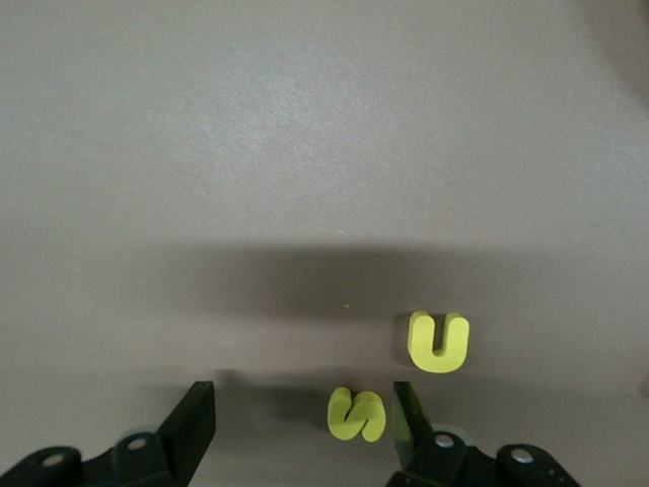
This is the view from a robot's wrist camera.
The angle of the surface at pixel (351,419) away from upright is 86°.
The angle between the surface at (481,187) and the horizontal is 0°.
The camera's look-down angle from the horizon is 84°.
